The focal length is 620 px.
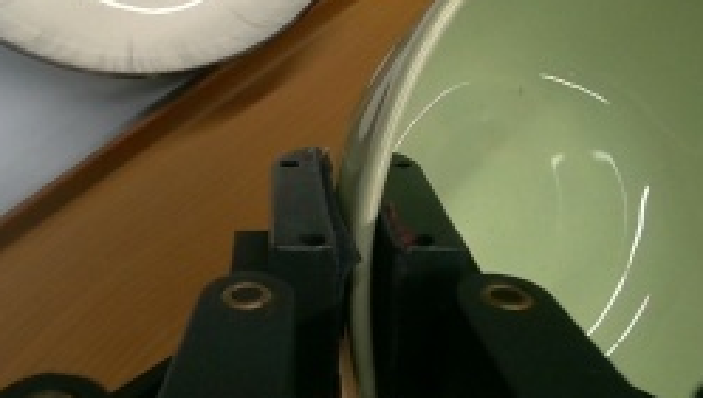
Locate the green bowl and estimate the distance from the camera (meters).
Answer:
[656,170], 0.183 meters

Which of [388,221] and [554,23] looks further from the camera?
[554,23]

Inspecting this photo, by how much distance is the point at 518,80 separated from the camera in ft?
0.554

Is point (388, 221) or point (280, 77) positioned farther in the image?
point (280, 77)

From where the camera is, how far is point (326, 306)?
0.257 feet

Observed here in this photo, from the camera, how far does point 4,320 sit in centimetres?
20.1

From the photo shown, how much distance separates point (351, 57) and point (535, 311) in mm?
214

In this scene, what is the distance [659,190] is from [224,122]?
0.153m

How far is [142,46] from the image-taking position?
22.8cm

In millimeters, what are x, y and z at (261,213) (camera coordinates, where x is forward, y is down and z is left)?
(243, 6, 36)

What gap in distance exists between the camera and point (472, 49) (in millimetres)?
155

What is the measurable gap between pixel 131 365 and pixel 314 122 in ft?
0.394

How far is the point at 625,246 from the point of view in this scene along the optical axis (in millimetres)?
186

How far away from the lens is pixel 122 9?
0.232 meters

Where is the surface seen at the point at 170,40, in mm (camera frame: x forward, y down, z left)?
(234, -63, 72)

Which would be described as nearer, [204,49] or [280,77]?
[204,49]

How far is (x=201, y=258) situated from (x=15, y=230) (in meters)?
0.067

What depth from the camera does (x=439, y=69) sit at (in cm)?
15.3
